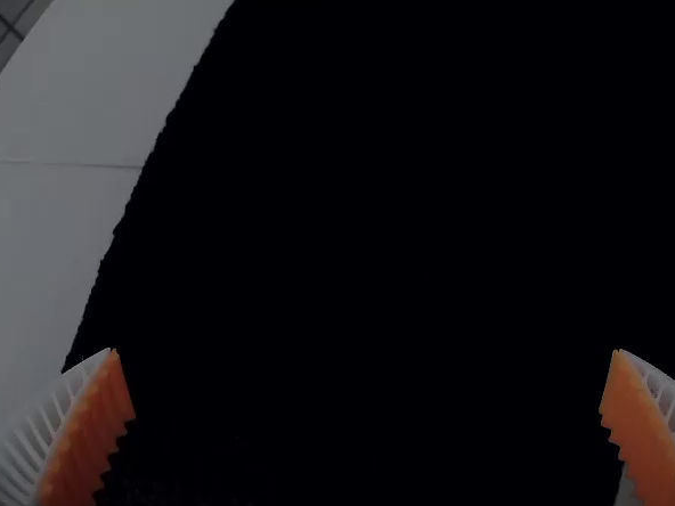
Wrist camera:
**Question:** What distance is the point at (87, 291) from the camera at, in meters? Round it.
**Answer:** The range from the camera to the point at (87, 291) is 0.30m.

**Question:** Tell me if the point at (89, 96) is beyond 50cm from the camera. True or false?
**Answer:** False.

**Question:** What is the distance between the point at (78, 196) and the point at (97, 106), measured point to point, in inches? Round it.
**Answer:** The actual distance between the point at (78, 196) and the point at (97, 106) is close to 3in.

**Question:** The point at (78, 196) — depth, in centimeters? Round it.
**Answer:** The point at (78, 196) appears at a camera distance of 33cm.

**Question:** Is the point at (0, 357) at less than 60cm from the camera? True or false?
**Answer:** True.

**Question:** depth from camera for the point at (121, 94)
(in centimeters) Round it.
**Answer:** The point at (121, 94) lies at roughly 37cm from the camera.

